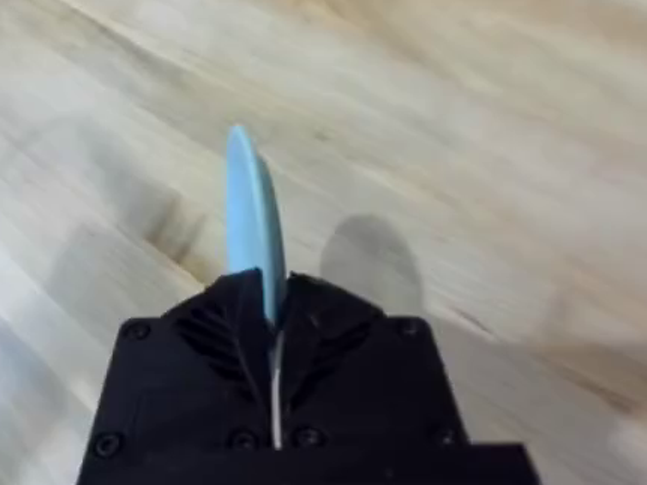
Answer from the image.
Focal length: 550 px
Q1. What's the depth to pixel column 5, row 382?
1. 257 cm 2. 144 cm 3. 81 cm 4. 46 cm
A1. 4

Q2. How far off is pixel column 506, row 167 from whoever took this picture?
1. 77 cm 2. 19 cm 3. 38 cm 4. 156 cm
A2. 3

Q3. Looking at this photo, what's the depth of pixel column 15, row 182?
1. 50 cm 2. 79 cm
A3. 1

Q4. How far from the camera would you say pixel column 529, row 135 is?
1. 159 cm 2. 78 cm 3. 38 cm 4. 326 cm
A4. 3

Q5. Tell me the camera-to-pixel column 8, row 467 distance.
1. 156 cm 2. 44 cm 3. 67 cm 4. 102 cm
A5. 2

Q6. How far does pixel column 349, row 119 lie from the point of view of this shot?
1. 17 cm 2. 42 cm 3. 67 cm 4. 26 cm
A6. 2

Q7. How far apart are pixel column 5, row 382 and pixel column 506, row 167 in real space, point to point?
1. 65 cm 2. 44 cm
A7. 2

